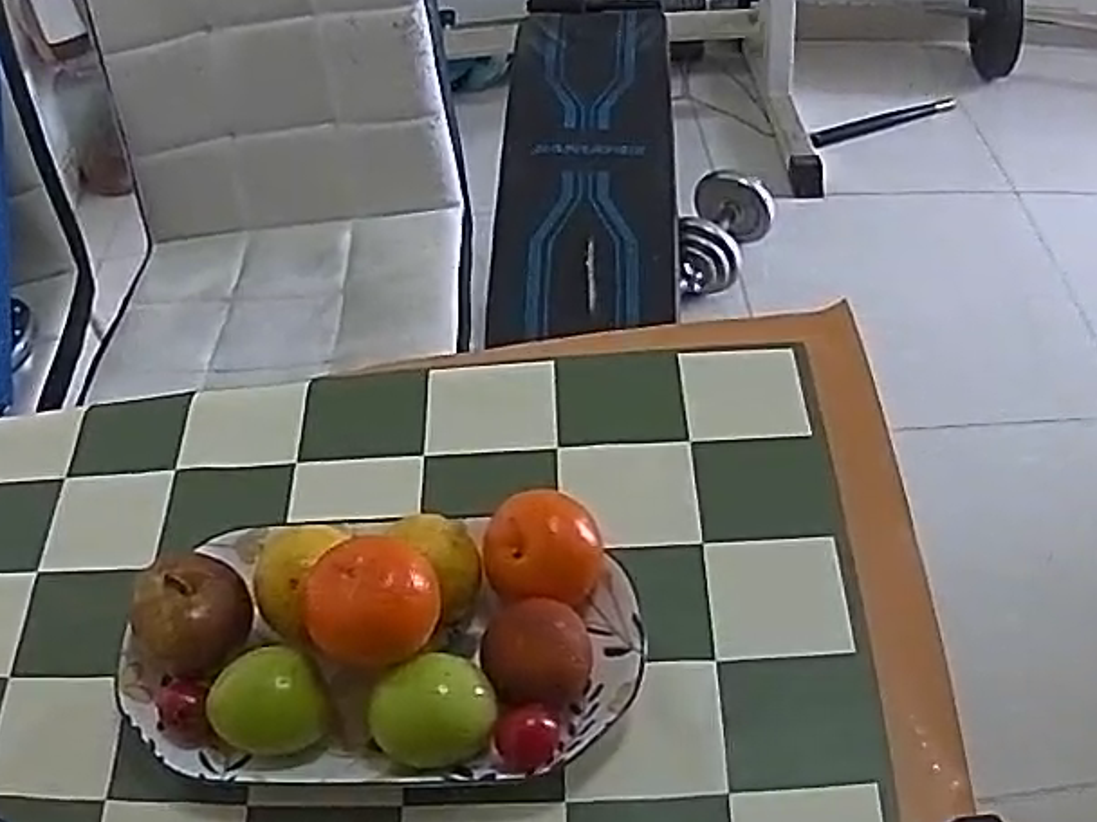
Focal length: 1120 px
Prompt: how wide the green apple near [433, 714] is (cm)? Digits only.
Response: 5.9

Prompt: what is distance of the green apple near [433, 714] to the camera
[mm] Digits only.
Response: 500

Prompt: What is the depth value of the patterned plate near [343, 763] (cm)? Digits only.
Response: 53.1

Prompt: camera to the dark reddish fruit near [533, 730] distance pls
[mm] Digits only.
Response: 501

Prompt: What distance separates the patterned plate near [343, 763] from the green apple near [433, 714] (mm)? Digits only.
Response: 62

